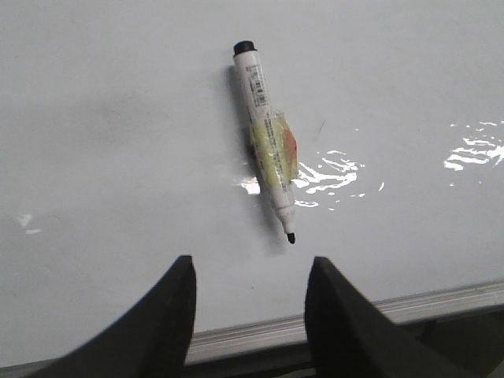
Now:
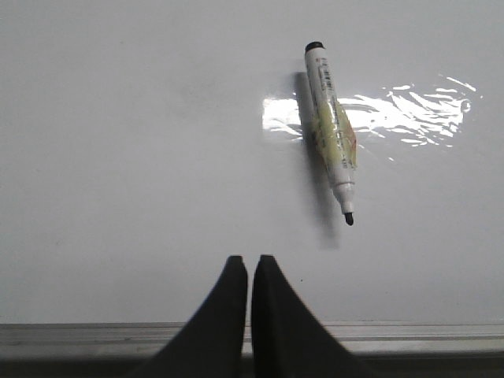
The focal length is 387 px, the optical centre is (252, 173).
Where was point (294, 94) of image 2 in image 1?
[227, 95]
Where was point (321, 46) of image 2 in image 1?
[252, 47]
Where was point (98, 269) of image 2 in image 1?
[62, 312]
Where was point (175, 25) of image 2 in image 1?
[74, 21]
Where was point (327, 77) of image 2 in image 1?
[260, 89]
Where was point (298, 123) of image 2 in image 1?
[235, 130]
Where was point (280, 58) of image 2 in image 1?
[207, 50]
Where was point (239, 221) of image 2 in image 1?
[188, 244]
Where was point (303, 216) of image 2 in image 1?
[249, 229]
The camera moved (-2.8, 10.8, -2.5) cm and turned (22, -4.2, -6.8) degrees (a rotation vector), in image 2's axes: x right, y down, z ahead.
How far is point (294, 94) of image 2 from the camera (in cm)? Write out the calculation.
Same point in image 1: (227, 95)
Lens distortion: small
Corrected for the turn = (227, 95) rotated by (-22, 4.2, 6.8) degrees = (256, 244)
Shift in y = 244 - 94 = 150 px
Pixels from centre = 244 - 173 = 71 px
Depth = (focal length * move down - pixels from centre * move ahead) / shift = (387 * 10.8 - 71 * (-2.5)) / 150 = (4179.6 - (-177.5)) / 150 = 4357.1 / 150 = 29.0 cm
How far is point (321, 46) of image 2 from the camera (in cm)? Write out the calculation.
Same point in image 1: (252, 47)
Lens distortion: small
Corrected for the turn = (252, 47) rotated by (-22, 4.2, 6.8) degrees = (286, 202)
Shift in y = 202 - 46 = 156 px
Pixels from centre = 202 - 173 = 29 px
Depth = (focal length * move down - pixels from centre * move ahead) / shift = (387 * 10.8 - 29 * (-2.5)) / 156 = (4179.6 - (-72.5)) / 156 = 4252.1 / 156 = 27.3 cm
